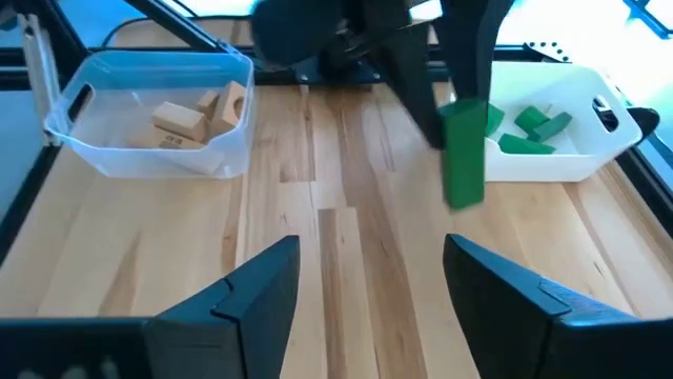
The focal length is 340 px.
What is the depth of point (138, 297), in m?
0.326
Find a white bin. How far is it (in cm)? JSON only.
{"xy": [605, 133], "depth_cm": 41.7}
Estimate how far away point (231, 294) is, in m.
0.067
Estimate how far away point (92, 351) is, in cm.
3.6
